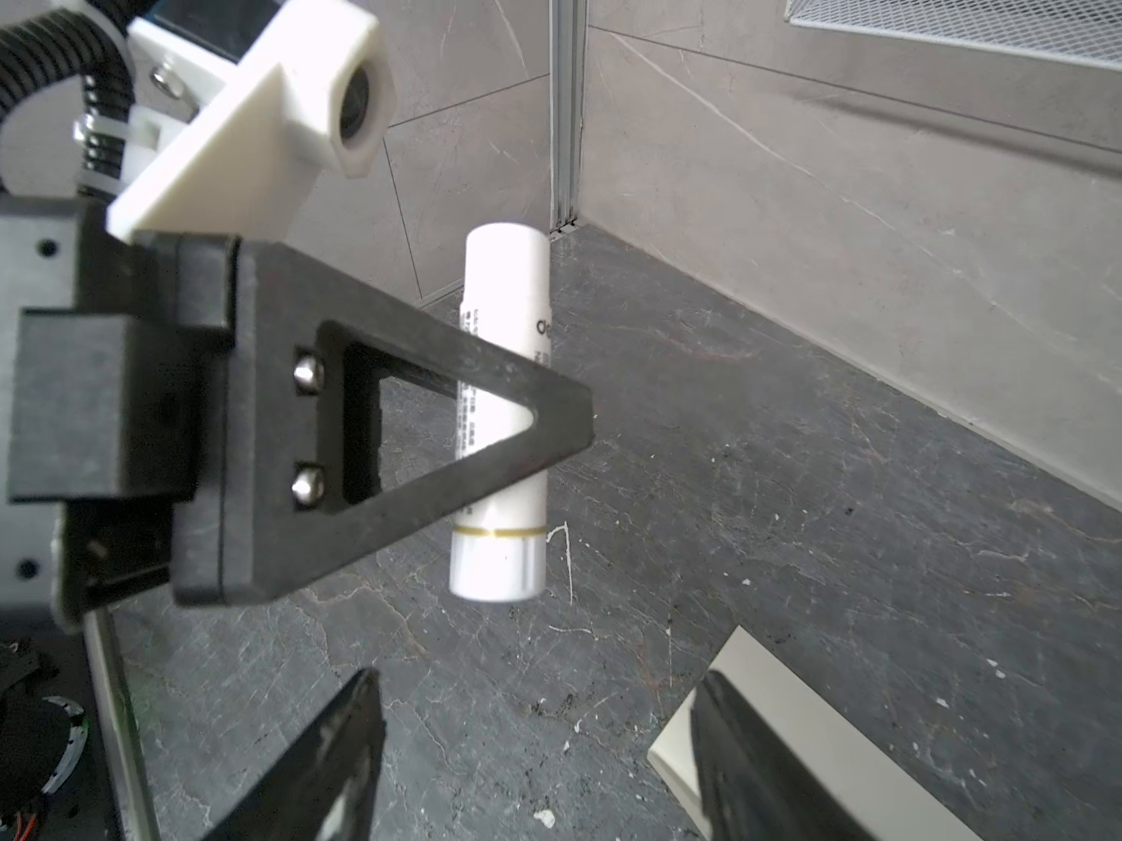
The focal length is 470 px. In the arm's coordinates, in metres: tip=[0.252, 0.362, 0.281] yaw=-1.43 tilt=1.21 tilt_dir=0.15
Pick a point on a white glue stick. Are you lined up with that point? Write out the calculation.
White glue stick: at (505, 302)
Going straight down, the gripper lands at: (543, 820)
Offset right in the image ≈ -0.006 m
Offset up in the image ≈ 0.077 m
Image right, in the arm's axes = (cos(yaw), sin(yaw)) = (cos(-1.43), sin(-1.43)) = (0.140, -0.990)
Image up, in the arm's axes = (-sin(yaw), cos(yaw)) = (0.990, 0.140)
Move = offset right · image right + offset up · image up = -0.006 · (0.140, -0.990) + 0.077 · (0.990, 0.140) = (0.075, 0.017) m
New position = tip + move = (0.252, 0.362) + (0.075, 0.017) = (0.327, 0.379) m
Length of the move = √(0.075² + 0.017²) = 0.077 m
Lined up (within 0.02 m)? 0.077 ≥ 0.02, so no
